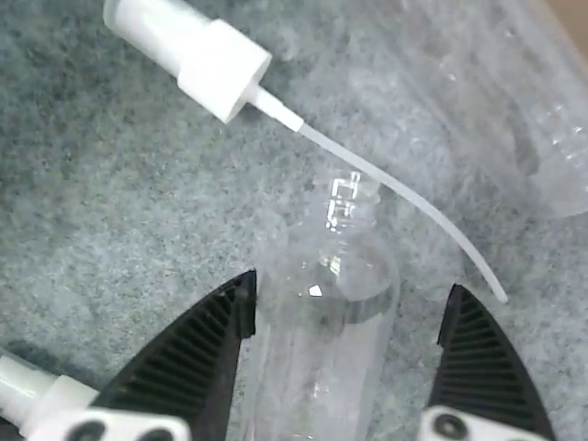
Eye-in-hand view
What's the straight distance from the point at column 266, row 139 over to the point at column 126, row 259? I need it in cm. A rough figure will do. 7 cm
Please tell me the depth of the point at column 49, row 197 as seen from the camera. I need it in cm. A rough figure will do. 14 cm
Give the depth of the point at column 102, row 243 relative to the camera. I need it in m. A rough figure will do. 0.15 m
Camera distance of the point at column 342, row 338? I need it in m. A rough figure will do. 0.16 m
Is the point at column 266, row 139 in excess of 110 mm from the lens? yep
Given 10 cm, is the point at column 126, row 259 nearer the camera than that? nope
